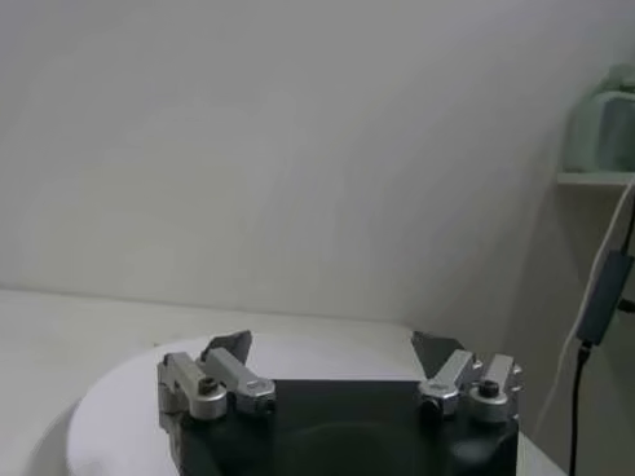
Of the two, the spot at pixel (x=578, y=87) and the spot at pixel (x=53, y=246), which one is farther back? the spot at pixel (x=578, y=87)
What depth does the camera see the spot at pixel (x=304, y=238) at? In m, please. 0.641 m
From the camera, how far is the spot at pixel (x=616, y=267)? In m, please. 0.522 m
what depth is the spot at pixel (x=334, y=333) at
In m, please. 0.617 m
Depth of the spot at pixel (x=252, y=78) from the viewer? In m, please. 0.587 m
Less than 1 m from the camera: is that where the spot at pixel (x=299, y=179) is? yes
The spot at pixel (x=578, y=87) and the spot at pixel (x=53, y=246): distance? In m, please. 0.831 m
